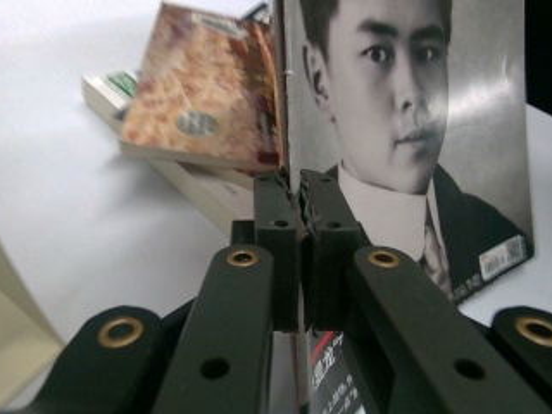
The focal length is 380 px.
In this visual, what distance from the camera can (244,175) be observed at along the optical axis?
193mm

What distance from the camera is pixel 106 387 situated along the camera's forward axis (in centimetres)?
4.8

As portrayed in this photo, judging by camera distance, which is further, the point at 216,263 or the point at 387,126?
the point at 387,126

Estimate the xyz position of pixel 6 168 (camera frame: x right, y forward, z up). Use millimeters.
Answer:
(-138, 186, 20)

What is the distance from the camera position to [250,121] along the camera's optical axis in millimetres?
216

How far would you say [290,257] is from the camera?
8.5 cm

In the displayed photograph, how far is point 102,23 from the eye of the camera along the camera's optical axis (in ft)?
1.031

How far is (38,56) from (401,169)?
0.259m

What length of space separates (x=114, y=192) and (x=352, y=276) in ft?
0.516

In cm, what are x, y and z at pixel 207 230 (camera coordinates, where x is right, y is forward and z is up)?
(-3.6, 19.6, -1.2)

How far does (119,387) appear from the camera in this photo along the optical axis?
48mm

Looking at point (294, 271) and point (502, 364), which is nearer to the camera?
point (502, 364)

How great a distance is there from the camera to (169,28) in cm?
26.6

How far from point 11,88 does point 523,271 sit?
346 mm

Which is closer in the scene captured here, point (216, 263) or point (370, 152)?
point (216, 263)

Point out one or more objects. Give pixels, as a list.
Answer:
- cover (411, 130)

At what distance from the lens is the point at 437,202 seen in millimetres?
167

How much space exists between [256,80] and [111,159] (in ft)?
0.352
